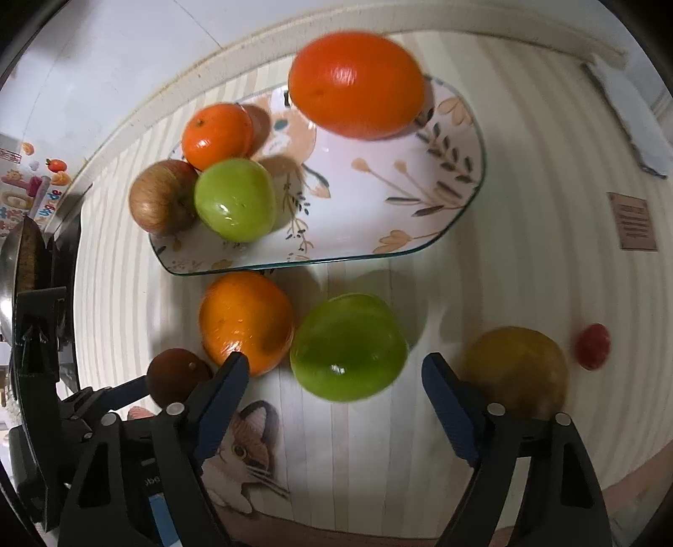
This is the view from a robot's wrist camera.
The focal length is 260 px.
The yellow-brown fruit near (x=517, y=370) has a depth from the camera of 8.3 centimeters.
Of the reddish apple near (x=162, y=198) and the green fruit near (x=349, y=347), the more distant from the viewpoint is the reddish apple.
The orange near (x=246, y=322) is at a depth of 12.9 centimeters.
The depth at the flowered plate near (x=421, y=236) is 12.9 centimeters.
As the crow flies, the green fruit near (x=349, y=347) to the reddish apple near (x=162, y=198) is 16.1 centimeters.
Relative to the camera, the spot at (x=436, y=303) sits at a depth of 14.6 centimeters.
Seen from the camera, the spot at (x=436, y=340) lies at a depth of 14.4 centimeters.
Looking through the camera, the spot at (x=442, y=135) is about 13.8 centimeters away.
